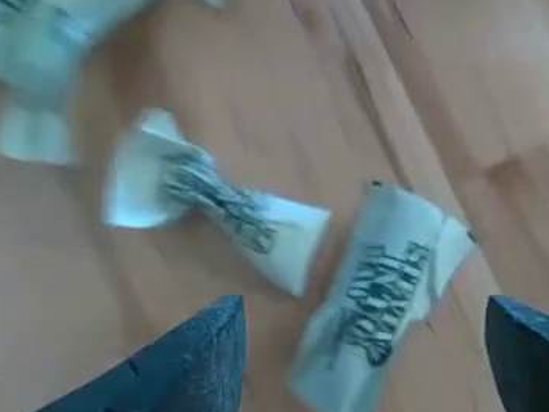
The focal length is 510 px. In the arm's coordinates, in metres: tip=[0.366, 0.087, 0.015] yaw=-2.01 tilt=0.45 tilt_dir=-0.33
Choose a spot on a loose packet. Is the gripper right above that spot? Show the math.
Loose packet: pixel (382, 320)
Spot straight below the gripper: (369, 309)
Error right in the picture ≈ 0.004 m
Error up in the picture ≈ -0.003 m
Picture right, in the arm's axes = (cos(yaw), sin(yaw)) = (cos(-2.01), sin(-2.01)) = (-0.425, -0.905)
Picture up, in the arm's axes = (-sin(yaw), cos(yaw)) = (0.905, -0.425)
Move = error right × picture right + error up × picture up = 0.004 × (-0.425, -0.905) + (-0.003) × (0.905, -0.425) = (-0.004, -0.002) m
Goal = tip + move = (0.366, 0.087) + (-0.004, -0.002) = (0.362, 0.085) m
Distance to move = √((-0.004)² + (-0.002)²) = 0.004 m
Lined up (within 0.02 m)? 0.004 < 0.02, so yes
